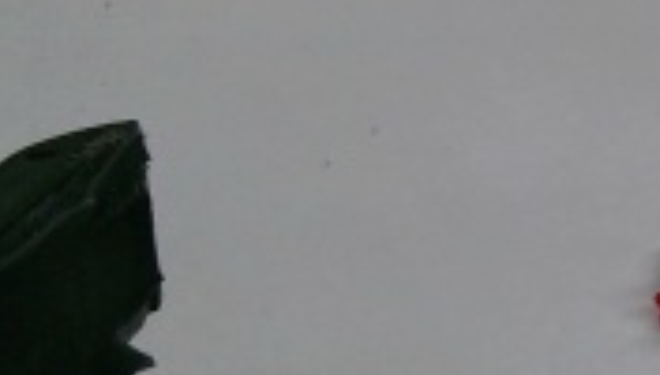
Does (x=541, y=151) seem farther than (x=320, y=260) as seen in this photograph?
Yes

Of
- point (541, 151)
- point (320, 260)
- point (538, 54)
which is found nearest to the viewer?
point (320, 260)

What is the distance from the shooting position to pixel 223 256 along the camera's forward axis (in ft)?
0.750

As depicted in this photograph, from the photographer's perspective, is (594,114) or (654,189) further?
(594,114)

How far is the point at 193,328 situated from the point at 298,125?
8.1 cm

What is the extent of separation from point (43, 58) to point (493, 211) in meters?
0.162

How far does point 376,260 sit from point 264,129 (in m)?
0.065

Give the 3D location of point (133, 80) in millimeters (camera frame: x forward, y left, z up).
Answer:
(286, 63, 36)

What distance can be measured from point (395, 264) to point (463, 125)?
6.5 cm

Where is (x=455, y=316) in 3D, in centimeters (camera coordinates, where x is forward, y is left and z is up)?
(21.1, -3.3, -3.4)

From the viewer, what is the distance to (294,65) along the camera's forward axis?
29.1cm

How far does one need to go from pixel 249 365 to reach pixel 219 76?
11.7 cm

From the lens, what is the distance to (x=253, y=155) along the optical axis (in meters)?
0.257

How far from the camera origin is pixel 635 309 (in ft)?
0.691

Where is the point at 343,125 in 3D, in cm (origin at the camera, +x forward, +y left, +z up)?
(26.7, -0.5, 2.0)

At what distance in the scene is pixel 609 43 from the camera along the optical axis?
302 millimetres

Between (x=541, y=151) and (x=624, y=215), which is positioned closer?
(x=624, y=215)

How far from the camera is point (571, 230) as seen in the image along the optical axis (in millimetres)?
231

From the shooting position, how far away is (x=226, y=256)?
0.229m

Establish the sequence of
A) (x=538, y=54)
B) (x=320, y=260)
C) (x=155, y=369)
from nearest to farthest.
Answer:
(x=155, y=369) < (x=320, y=260) < (x=538, y=54)

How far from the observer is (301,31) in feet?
1.007

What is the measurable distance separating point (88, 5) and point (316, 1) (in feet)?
0.271

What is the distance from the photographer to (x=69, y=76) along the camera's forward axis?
0.287 m
